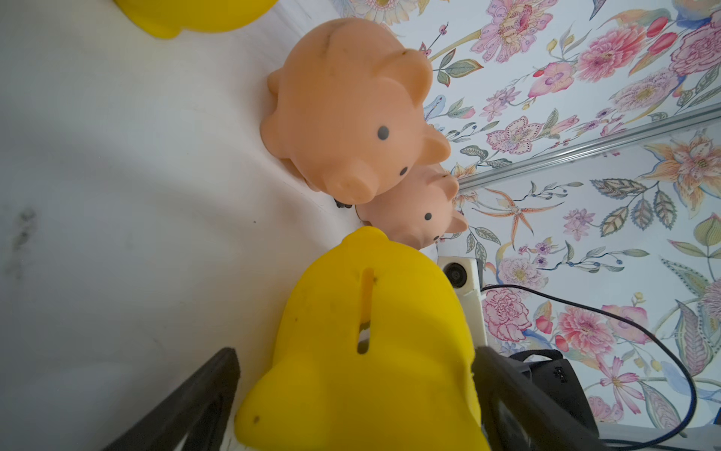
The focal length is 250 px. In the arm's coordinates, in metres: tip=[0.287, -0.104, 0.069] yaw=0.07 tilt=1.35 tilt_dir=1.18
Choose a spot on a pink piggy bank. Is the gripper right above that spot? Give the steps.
Pink piggy bank: pixel (346, 126)
Going straight down, the gripper lands at: (357, 362)
Error right in the image ≈ -0.022 m
Error up in the image ≈ 0.104 m
Image right, in the arm's axes = (cos(yaw), sin(yaw)) = (cos(0.07), sin(0.07)) = (0.998, 0.070)
Image up, in the arm's axes = (-sin(yaw), cos(yaw)) = (-0.070, 0.998)
Move = error right × image right + error up × image up = -0.022 × (0.998, 0.070) + 0.104 × (-0.070, 0.998) = (-0.029, 0.102) m
Target = tip + move = (0.287, -0.104) + (-0.029, 0.102) = (0.258, -0.002) m
Distance to move = √((-0.029)² + 0.102²) = 0.106 m
Lined up (within 0.02 m)? 0.106 ≥ 0.02, so no
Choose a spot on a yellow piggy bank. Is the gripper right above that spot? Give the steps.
Yellow piggy bank: pixel (163, 17)
Going straight down, the gripper lands at: (357, 362)
Error right in the image ≈ -0.094 m
Error up in the image ≈ 0.108 m
Image right, in the arm's axes = (cos(yaw), sin(yaw)) = (cos(0.07), sin(0.07)) = (0.998, 0.070)
Image up, in the arm's axes = (-sin(yaw), cos(yaw)) = (-0.070, 0.998)
Move = error right × image right + error up × image up = -0.094 × (0.998, 0.070) + 0.108 × (-0.070, 0.998) = (-0.101, 0.101) m
Target = tip + move = (0.287, -0.104) + (-0.101, 0.101) = (0.186, -0.003) m
Distance to move = √((-0.101)² + 0.101²) = 0.143 m
Lined up (within 0.02 m)? 0.143 ≥ 0.02, so no
